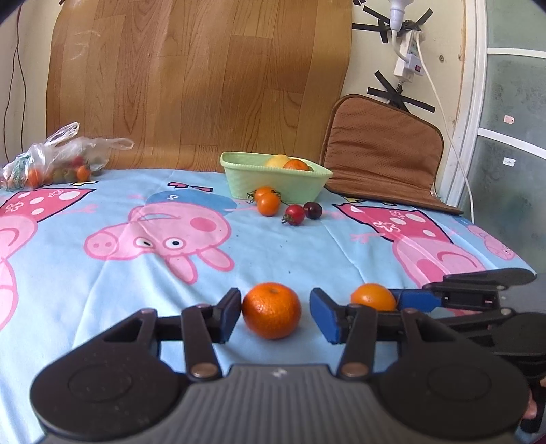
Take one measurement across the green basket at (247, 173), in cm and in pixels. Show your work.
Physical size ≈ 14.9 cm
Edge pixels: (225, 174), (325, 183)
Size in pixels = √((325 − 225)² + (183 − 174)²) = 100 px
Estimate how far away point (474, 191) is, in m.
0.581
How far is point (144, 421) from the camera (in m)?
0.036
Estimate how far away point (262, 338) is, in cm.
15.5
